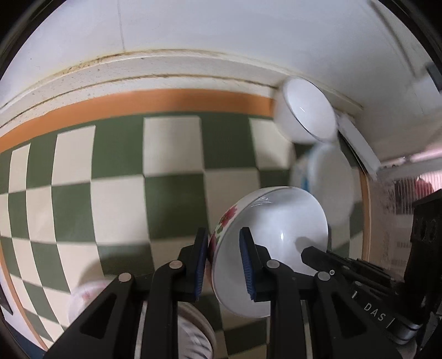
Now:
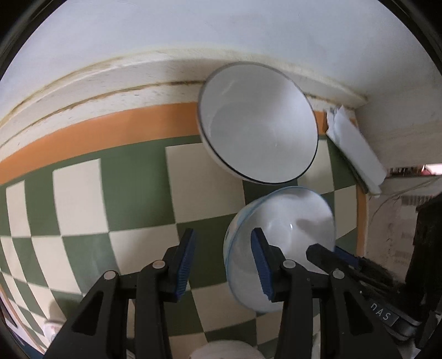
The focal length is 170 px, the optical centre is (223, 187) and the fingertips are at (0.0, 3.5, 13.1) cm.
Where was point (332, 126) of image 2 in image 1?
[339, 123]
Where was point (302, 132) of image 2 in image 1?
[323, 123]
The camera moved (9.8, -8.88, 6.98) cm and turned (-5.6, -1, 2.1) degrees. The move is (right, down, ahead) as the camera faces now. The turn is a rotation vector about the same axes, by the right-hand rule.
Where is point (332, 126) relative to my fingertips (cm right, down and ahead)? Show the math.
In image 1: (339, 123)
Lens distortion: too large to triangulate
Estimated depth ~ 21.0 cm
Right of the camera ~ 16.8 cm
Down from the camera ~ -9.3 cm
From the fingertips = (right, down, depth) - fingertips = (16.8, -9.3, 21.0) - (0.0, 3.5, 13.1) = (16.8, -12.8, 7.9) cm
Between the fingers? no
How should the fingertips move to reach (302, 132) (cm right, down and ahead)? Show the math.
In image 1: (323, 123)
Lens distortion: too large to triangulate
Estimated depth ~ 15.1 cm
Right of the camera ~ 7.9 cm
Down from the camera ~ -5.5 cm
From the fingertips = (right, down, depth) - fingertips = (7.9, -5.5, 15.1) - (0.0, 3.5, 13.1) = (7.9, -9.0, 2.0) cm
Between the fingers? no
